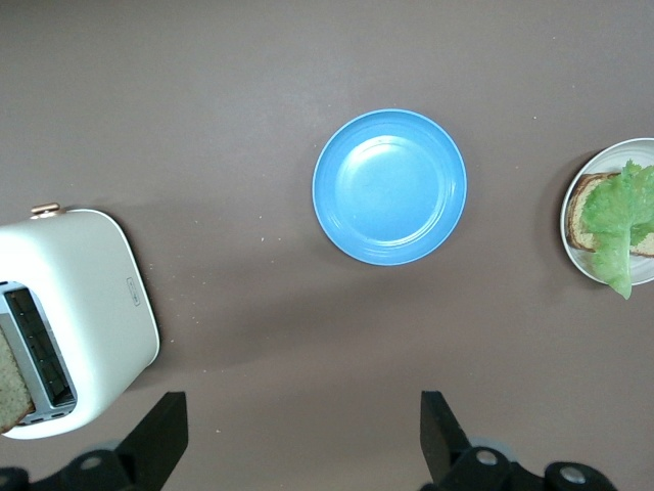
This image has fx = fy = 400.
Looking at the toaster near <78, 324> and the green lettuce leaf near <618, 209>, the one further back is the green lettuce leaf.
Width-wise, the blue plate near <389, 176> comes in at 197 mm.
